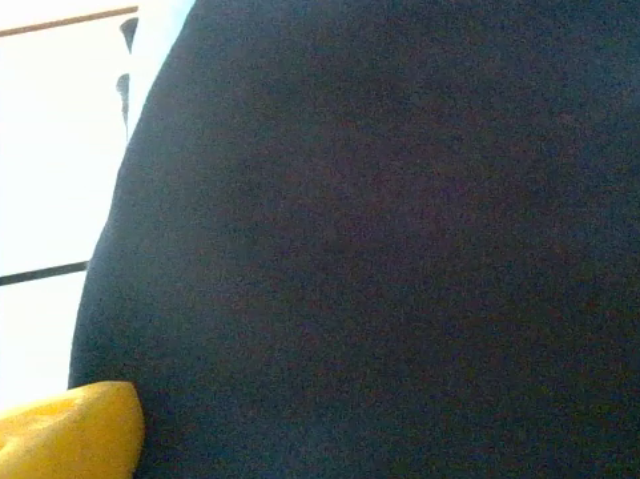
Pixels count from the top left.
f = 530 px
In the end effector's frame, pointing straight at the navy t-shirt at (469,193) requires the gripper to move up.
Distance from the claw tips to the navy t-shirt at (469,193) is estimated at 1.7 inches.
